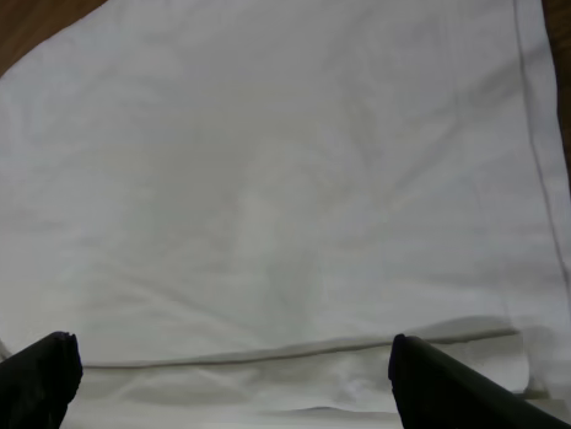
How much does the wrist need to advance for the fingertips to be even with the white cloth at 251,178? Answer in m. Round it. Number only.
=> 0.15
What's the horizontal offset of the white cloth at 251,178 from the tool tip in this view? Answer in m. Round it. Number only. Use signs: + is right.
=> 0.01
